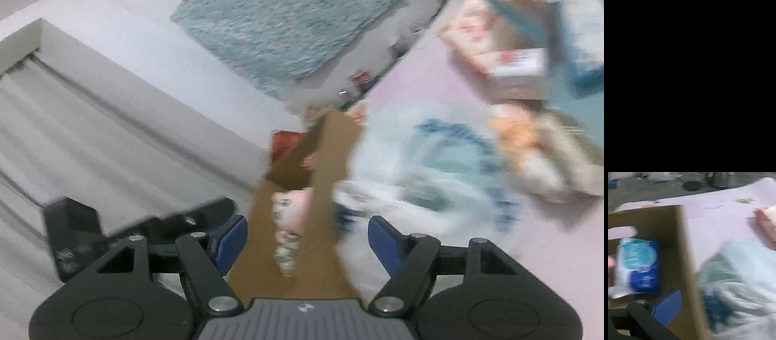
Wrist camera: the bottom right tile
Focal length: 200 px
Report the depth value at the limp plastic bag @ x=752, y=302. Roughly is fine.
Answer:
27 cm
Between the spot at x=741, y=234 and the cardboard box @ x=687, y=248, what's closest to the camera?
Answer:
The cardboard box @ x=687, y=248
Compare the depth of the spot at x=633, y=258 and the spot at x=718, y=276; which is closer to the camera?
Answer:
The spot at x=718, y=276
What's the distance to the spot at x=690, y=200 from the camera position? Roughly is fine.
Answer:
62 cm
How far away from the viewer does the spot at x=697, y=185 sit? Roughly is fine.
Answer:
159 cm
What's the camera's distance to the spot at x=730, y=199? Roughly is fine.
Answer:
61 cm
